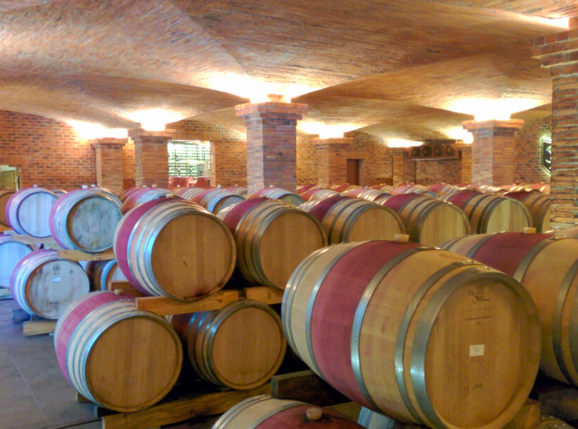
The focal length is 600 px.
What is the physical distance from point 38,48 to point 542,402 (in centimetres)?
991

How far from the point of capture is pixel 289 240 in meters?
4.47

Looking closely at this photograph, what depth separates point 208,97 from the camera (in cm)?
1527

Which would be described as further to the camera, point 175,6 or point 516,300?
point 175,6

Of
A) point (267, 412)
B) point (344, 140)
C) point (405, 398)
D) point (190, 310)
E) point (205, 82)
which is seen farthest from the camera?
point (344, 140)

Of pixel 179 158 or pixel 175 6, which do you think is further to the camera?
pixel 179 158

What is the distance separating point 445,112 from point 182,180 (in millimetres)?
9073

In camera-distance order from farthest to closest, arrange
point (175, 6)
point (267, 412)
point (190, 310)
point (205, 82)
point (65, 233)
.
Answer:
point (205, 82) > point (175, 6) > point (65, 233) > point (190, 310) > point (267, 412)

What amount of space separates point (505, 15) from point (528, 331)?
6.21 metres

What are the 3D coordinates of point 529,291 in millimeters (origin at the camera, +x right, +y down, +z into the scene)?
(1068, 339, 2598)

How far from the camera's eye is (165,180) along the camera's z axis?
1796cm

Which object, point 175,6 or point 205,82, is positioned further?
point 205,82

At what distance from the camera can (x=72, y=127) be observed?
20.5m

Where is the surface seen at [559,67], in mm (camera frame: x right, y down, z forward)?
(3059, -1663, 6632)

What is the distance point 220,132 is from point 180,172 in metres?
2.81

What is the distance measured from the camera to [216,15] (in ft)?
26.8

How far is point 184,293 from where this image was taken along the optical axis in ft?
13.8

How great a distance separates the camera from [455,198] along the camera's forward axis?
6376 millimetres

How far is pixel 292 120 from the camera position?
12009 mm

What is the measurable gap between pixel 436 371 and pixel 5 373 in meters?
4.92

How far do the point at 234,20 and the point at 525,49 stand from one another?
5.05 m

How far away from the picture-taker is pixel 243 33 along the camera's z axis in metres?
8.88

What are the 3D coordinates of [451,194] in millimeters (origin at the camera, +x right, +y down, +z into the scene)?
(1793, -220, 6513)
